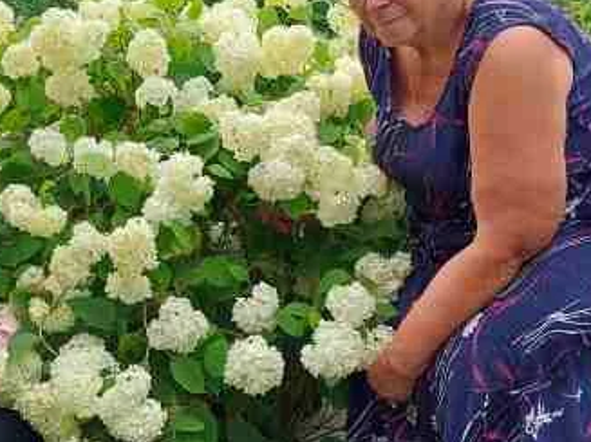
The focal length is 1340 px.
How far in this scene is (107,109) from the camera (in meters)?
2.78

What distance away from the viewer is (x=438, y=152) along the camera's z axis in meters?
2.38

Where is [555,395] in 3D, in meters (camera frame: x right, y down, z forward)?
(0.44, 0.30, 2.29)

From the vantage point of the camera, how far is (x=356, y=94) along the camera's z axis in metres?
2.74

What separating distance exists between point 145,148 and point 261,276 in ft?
1.30

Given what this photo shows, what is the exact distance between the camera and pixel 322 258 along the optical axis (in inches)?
105

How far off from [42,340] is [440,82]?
34.8 inches

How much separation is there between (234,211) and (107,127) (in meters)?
0.33

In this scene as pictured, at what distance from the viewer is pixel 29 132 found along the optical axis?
2.80 metres

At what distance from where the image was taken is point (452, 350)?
2.36 meters

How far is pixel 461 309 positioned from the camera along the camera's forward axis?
234cm

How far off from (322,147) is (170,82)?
1.22 feet

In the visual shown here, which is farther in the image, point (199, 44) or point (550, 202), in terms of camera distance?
point (199, 44)

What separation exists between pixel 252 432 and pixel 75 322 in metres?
0.42

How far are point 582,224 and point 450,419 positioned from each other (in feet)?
1.35

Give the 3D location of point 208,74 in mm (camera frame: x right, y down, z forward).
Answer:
(-185, -311, 2848)

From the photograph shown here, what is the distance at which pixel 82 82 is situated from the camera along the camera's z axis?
265cm

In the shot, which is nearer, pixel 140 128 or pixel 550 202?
pixel 550 202

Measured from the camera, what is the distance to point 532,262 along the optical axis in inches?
92.6

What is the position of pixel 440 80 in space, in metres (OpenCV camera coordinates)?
(0.26, -0.25, 2.39)
